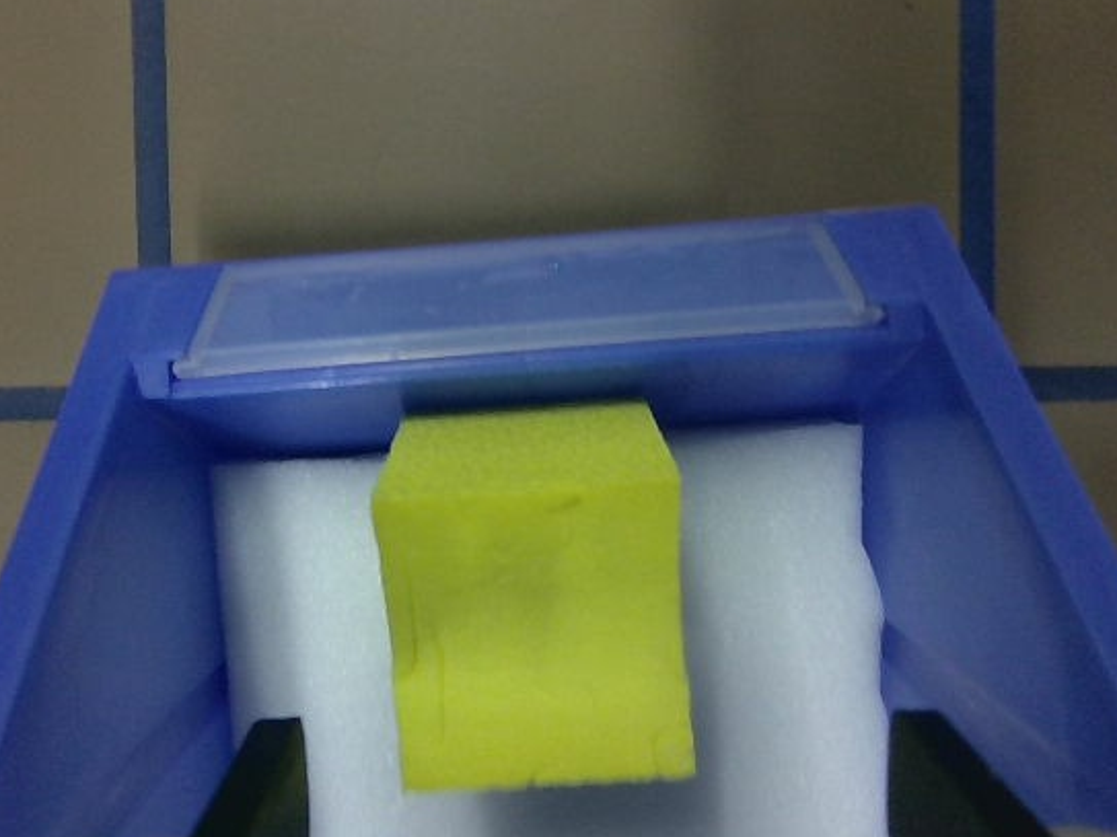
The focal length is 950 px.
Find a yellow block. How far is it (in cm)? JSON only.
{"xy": [525, 523], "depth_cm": 18.8}
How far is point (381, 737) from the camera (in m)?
0.246
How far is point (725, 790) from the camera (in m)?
0.244
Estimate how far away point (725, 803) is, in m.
0.244
